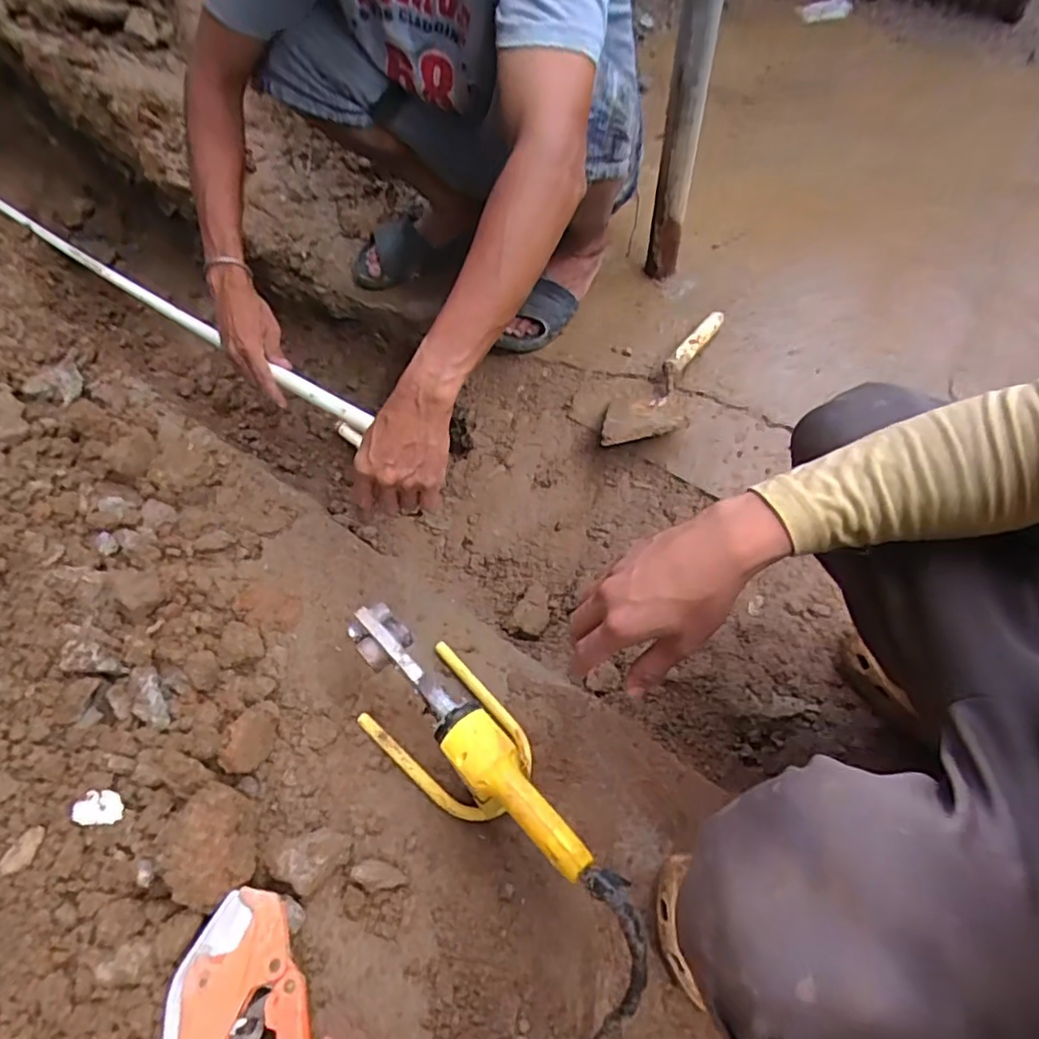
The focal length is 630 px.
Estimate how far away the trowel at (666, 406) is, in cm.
86.9
